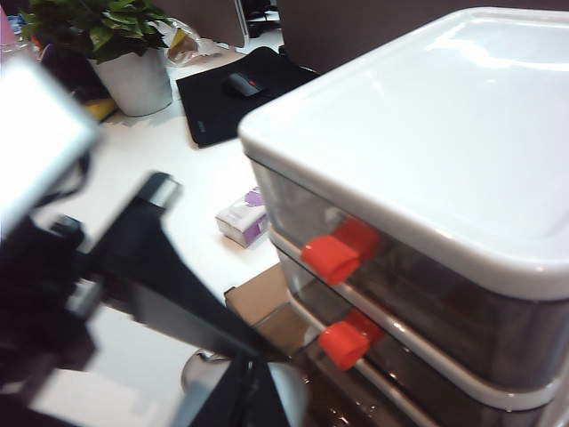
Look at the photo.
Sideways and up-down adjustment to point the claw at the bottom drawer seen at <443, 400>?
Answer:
right by 6.4 cm, down by 5.3 cm
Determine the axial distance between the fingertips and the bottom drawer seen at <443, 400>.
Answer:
about 2.9 cm
